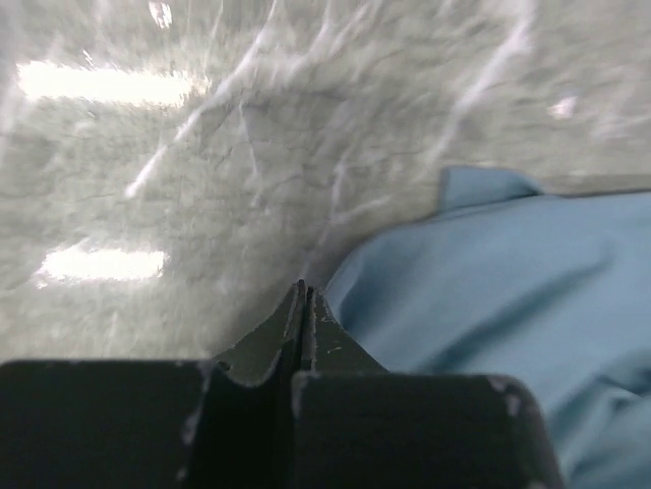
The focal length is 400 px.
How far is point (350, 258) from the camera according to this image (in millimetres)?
181

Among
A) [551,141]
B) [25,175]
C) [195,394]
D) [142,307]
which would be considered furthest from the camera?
[551,141]

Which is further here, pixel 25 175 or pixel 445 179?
pixel 445 179

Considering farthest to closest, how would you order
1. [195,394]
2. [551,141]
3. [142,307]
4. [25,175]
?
[551,141] → [142,307] → [25,175] → [195,394]

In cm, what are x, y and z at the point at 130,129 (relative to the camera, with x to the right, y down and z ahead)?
(-7.2, -4.4, 14.7)

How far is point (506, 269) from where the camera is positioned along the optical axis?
19.1 cm

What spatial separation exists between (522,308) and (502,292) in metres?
0.014

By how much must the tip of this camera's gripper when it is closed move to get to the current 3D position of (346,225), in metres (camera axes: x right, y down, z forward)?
(0.016, -0.027, 0.029)

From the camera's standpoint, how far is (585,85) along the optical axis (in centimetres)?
18.5

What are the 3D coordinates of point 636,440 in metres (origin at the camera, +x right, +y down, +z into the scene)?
(0.170, 0.105, 0.215)

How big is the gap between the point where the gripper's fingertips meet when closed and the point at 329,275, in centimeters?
3.6

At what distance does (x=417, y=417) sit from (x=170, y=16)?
15.7cm

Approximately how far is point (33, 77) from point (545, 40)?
0.671ft

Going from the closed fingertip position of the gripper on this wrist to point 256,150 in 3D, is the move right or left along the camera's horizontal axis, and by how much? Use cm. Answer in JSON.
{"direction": "left", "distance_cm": 2.1}

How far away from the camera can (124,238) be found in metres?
0.158

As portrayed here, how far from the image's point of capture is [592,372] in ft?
0.688

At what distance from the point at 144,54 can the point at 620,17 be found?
205 mm

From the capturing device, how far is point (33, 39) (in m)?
0.133

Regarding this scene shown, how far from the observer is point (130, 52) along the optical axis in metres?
0.140

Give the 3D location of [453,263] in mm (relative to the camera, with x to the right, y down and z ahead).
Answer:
(60, 8, 186)

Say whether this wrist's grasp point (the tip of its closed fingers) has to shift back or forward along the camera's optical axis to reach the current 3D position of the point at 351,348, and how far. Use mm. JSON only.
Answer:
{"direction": "back", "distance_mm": 62}

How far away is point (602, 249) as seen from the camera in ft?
0.653

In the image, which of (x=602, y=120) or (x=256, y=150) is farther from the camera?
(x=602, y=120)

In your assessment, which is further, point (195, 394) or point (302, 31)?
point (302, 31)

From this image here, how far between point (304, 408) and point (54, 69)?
0.158 m

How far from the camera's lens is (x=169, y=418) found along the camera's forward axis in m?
0.031

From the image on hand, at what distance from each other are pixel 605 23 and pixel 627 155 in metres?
0.065
